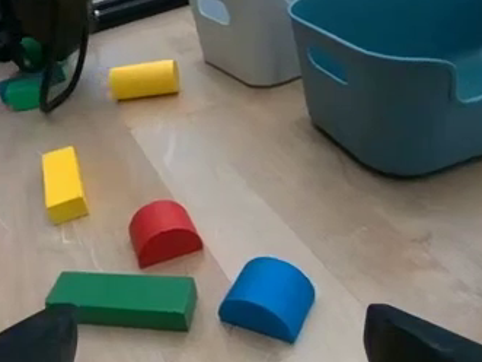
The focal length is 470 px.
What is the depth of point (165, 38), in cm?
56.1
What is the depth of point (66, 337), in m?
0.097
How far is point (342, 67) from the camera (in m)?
0.260
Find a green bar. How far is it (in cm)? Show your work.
Location: (123, 298)
Endpoints: (47, 296), (195, 304)
Size in pixels = sqrt((195 - 47)^2 + (304 - 296)^2) = 148 px
Physical size: about 7.6 cm
Depth = focal length * physical size / size in pixels = 470 * 7.6 / 148 = 24.1 cm
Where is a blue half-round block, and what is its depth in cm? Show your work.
Location: (268, 298)
Endpoints: (233, 283), (307, 313)
Size in pixels = sqrt((307 - 233)^2 + (313 - 283)^2) = 80 px
Physical size: about 3.6 cm
Depth = focal length * physical size / size in pixels = 470 * 3.6 / 80 = 21.1 cm
